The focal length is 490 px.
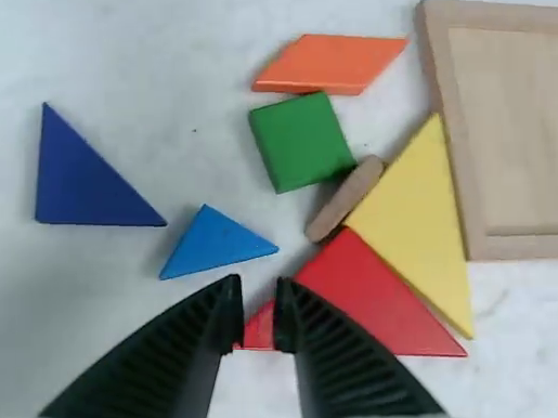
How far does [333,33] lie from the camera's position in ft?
0.782

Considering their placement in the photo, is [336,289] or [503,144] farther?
[503,144]

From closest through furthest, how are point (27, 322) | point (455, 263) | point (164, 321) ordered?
point (164, 321), point (27, 322), point (455, 263)

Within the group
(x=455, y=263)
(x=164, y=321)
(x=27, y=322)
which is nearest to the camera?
(x=164, y=321)

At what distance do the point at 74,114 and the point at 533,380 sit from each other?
22.4 cm

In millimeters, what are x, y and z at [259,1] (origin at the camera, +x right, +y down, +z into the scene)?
(-9, -99, 233)

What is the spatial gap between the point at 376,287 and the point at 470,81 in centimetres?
11.7

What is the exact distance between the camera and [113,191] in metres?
0.193

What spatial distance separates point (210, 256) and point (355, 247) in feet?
0.203

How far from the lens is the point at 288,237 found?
8.25 inches

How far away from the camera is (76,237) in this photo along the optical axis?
19.0 centimetres

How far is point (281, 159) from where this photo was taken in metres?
0.212

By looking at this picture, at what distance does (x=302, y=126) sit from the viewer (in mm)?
217

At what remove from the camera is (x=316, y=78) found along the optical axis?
0.223m

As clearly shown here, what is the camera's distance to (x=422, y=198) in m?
0.224

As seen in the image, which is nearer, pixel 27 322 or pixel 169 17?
pixel 27 322

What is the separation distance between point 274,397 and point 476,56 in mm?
191

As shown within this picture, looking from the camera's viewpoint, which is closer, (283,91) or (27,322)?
(27,322)

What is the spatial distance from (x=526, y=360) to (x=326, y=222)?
104 millimetres

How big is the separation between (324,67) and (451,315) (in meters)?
0.122

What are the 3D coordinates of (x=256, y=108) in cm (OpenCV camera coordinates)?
(-1.0, -4.5, 21.8)

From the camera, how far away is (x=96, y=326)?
0.606 ft

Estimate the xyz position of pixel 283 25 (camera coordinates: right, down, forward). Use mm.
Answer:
(2, -87, 233)
